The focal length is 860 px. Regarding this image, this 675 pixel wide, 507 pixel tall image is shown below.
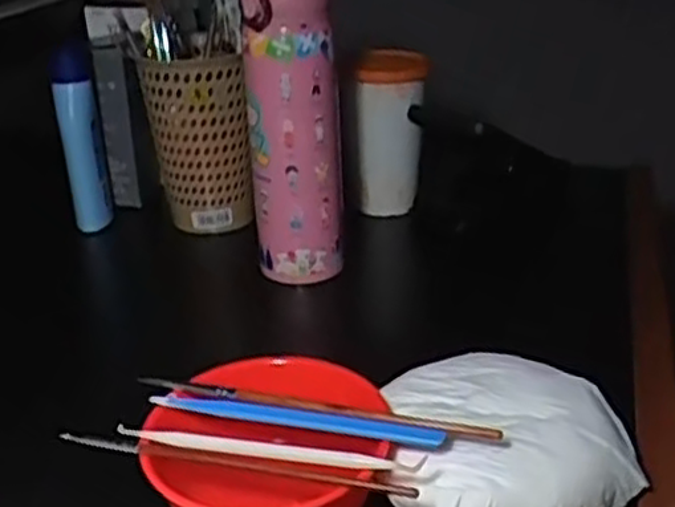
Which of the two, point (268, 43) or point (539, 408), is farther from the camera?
point (268, 43)

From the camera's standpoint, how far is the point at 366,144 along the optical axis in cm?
68.4

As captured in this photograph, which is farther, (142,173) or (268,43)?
(142,173)

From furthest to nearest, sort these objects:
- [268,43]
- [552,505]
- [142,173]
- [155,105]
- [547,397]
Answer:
[142,173]
[155,105]
[268,43]
[547,397]
[552,505]

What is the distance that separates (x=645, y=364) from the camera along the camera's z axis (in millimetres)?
1068

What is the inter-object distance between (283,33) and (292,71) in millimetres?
24

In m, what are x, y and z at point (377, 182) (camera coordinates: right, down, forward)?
(0.033, -0.058, 0.702)

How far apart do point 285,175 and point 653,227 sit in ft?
1.59

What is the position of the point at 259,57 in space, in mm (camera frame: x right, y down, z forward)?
(-50, -126, 552)

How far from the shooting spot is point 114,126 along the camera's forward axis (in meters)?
0.72

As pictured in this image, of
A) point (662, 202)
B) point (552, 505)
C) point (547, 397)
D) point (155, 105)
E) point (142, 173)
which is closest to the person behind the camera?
point (552, 505)

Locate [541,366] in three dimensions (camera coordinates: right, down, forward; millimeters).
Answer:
(105, 58, 436)

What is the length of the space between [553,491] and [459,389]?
0.07 metres

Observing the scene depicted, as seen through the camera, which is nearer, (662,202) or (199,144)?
(199,144)

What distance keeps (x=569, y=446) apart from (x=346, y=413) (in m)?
0.10

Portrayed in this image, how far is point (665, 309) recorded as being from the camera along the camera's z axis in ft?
3.32

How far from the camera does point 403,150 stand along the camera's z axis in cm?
68.8

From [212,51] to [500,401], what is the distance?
1.344ft

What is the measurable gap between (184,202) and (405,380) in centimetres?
32.2

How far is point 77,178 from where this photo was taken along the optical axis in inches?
27.25

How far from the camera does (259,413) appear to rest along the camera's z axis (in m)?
0.39

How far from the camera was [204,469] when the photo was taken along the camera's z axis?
36.9 centimetres

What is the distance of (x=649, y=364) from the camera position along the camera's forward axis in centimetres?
107.1
